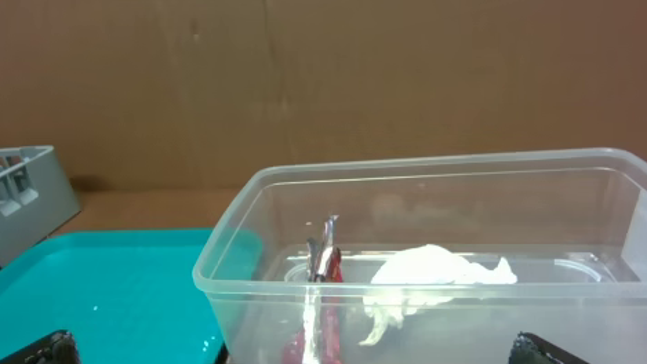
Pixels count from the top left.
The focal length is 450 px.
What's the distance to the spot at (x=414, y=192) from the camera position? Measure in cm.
The camera sees the spot at (x=414, y=192) at a depth of 41.9 centimeters.
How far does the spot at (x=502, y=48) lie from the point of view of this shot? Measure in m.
The distance between the lens and the spot at (x=502, y=48) is 0.544 meters.
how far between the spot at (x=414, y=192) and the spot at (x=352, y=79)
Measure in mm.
The segment joining the spot at (x=414, y=192) and the spot at (x=352, y=79) has a length of 222 millimeters.
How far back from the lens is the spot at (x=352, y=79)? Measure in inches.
The spot at (x=352, y=79) lies at roughly 23.0 inches from the camera.
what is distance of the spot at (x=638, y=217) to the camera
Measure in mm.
Relative to the camera, the spot at (x=638, y=217) sits at a depth of 347 millimeters.
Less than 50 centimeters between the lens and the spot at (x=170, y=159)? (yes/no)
no
